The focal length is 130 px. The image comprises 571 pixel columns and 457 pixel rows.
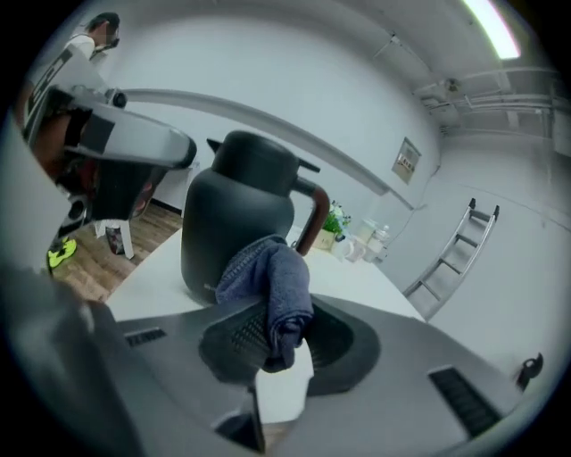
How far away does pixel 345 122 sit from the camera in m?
1.193

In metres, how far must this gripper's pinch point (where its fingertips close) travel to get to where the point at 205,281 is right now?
0.097

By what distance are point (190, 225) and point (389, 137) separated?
2.121 metres

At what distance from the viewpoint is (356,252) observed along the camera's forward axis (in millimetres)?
509

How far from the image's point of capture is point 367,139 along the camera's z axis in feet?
4.207

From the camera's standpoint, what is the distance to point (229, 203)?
0.114 metres

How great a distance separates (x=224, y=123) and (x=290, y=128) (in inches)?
28.60

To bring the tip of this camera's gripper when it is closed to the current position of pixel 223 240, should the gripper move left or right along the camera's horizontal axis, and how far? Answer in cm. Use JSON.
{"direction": "left", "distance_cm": 5.5}

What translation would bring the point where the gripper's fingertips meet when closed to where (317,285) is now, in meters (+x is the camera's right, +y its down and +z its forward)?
(0.080, 0.093, 0.216)

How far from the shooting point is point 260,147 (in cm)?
11.1

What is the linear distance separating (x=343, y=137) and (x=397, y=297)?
4.989 ft

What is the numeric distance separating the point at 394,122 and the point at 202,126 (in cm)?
232.8

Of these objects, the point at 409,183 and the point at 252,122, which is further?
the point at 409,183

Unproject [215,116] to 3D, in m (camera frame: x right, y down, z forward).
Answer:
(-0.796, -1.211, 1.126)

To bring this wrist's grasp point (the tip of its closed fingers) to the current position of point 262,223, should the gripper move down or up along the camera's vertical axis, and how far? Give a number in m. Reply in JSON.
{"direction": "up", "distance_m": 0.056}

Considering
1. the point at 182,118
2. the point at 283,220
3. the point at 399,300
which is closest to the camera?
the point at 283,220

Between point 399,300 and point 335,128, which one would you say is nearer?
point 399,300

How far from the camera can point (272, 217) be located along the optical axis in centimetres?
13.0

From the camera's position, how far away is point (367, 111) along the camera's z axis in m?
1.145

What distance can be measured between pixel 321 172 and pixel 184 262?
5.360 ft

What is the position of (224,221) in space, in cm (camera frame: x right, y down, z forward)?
(-5.8, -0.5, 11.6)

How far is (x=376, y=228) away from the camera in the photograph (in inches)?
23.67

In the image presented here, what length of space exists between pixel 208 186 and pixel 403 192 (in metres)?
2.339

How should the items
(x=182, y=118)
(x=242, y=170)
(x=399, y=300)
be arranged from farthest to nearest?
(x=182, y=118), (x=399, y=300), (x=242, y=170)

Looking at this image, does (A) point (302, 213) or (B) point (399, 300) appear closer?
(B) point (399, 300)

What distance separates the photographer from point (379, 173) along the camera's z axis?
4.769 ft

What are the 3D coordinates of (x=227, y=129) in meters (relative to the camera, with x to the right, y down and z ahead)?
(-0.664, -1.058, 1.209)
